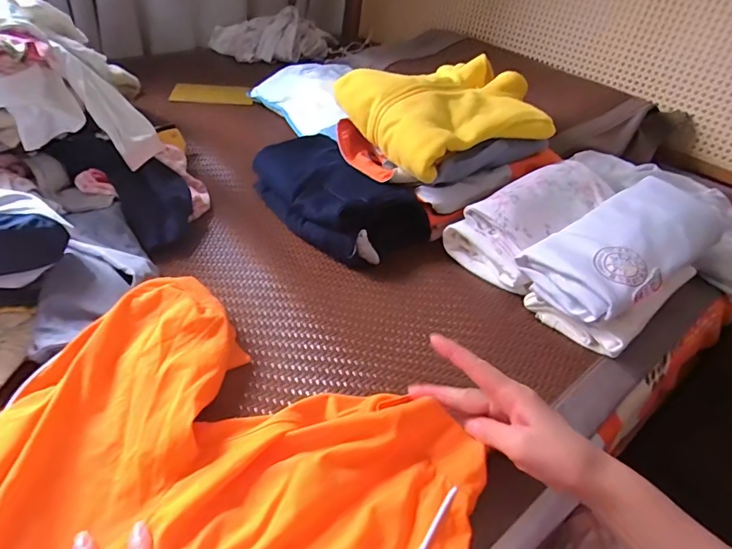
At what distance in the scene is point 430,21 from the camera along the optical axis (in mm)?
1307

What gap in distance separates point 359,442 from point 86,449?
220mm

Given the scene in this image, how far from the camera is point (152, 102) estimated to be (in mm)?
1009

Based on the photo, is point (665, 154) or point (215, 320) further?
point (665, 154)

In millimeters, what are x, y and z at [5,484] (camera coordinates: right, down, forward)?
(-260, 151, 326)

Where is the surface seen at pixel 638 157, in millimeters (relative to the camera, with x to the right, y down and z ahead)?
(540, -233, 900)

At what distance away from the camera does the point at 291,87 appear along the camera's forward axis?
937mm

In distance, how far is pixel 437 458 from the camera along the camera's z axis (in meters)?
0.378

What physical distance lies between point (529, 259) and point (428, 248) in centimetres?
16.7

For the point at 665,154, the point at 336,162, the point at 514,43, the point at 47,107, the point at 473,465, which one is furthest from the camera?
the point at 514,43

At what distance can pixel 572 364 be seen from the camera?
0.503 meters

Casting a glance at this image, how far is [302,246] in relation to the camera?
0.634 meters

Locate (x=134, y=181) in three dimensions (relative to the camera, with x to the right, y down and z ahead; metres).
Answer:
(-0.317, -0.128, 0.622)

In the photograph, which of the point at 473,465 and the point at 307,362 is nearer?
the point at 473,465

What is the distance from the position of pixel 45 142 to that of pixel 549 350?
66.2 centimetres

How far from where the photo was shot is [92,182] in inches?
23.58

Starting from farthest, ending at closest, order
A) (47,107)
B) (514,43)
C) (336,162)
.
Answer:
(514,43) > (336,162) > (47,107)

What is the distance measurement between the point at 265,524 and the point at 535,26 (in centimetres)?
119.1

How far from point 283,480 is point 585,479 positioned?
22.6cm

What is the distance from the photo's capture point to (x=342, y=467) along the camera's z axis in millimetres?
364

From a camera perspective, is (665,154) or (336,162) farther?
(665,154)

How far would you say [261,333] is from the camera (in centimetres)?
50.5

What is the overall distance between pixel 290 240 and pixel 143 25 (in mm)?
916
